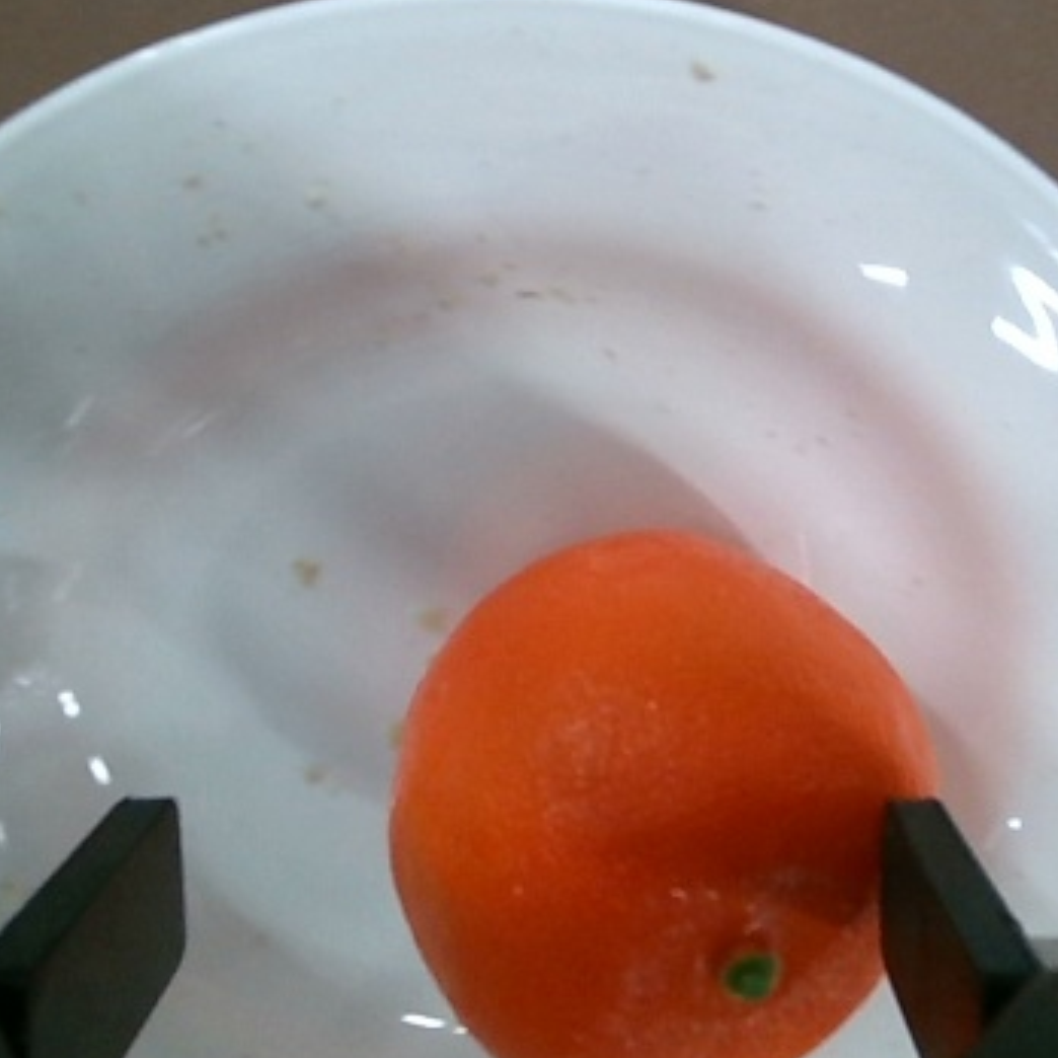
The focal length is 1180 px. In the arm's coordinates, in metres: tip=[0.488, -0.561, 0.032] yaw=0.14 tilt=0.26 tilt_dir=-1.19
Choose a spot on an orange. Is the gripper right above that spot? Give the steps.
Orange: at (658, 810)
Where the gripper would land: (531, 823)
Offset right in the picture ≈ 0.015 m
Offset up in the picture ≈ 0.021 m
Picture right, in the arm's axes = (cos(yaw), sin(yaw)) = (cos(0.14), sin(0.14)) = (0.990, 0.140)
Picture up, in the arm's axes = (-sin(yaw), cos(yaw)) = (-0.140, 0.990)
Move = offset right · picture right + offset up · picture up = 0.015 · (0.990, 0.140) + 0.021 · (-0.140, 0.990) = (0.012, 0.023) m
Goal = tip + move = (0.488, -0.561) + (0.012, 0.023) = (0.500, -0.538) m
Length of the move = √(0.012² + 0.023²) = 0.026 m
Lined up (within 0.02 m)? 0.026 ≥ 0.02, so no
